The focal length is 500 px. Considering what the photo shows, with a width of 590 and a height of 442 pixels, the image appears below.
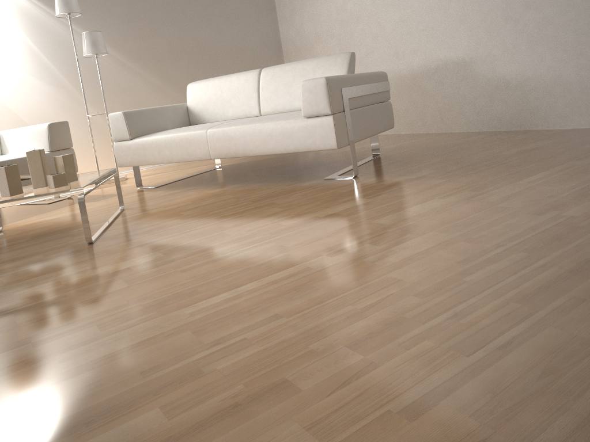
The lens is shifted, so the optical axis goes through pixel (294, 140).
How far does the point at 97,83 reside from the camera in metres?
4.92

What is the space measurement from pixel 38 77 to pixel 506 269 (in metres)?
4.53

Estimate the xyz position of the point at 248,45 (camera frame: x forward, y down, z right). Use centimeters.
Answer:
(584, -110, -54)

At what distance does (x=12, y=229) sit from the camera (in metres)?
2.84

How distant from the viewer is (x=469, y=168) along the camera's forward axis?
2.59 meters

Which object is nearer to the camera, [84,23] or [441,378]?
[441,378]

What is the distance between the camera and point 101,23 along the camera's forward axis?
494 centimetres

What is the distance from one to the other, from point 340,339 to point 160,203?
2.12 metres

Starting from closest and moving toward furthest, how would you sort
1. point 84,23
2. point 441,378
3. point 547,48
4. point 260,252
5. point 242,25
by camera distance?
point 441,378 → point 260,252 → point 547,48 → point 84,23 → point 242,25

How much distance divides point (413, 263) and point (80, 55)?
14.3 feet

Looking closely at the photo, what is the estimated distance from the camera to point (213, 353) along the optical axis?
1050mm

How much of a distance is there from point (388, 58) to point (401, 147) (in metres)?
1.20

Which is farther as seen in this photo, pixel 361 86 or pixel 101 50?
pixel 101 50

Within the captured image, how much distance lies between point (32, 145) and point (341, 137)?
2.34 m

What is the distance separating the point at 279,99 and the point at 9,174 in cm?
179

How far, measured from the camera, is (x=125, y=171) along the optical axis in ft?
16.6

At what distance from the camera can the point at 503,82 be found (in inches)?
148

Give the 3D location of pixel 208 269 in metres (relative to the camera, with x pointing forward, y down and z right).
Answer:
(1.61, 0.41, -0.27)

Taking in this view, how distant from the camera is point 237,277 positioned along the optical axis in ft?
4.87

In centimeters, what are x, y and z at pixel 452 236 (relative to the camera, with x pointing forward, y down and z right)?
(156, 30, 49)

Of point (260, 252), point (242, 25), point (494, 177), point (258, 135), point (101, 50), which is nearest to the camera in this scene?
point (260, 252)

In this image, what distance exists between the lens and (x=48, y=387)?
39.9 inches
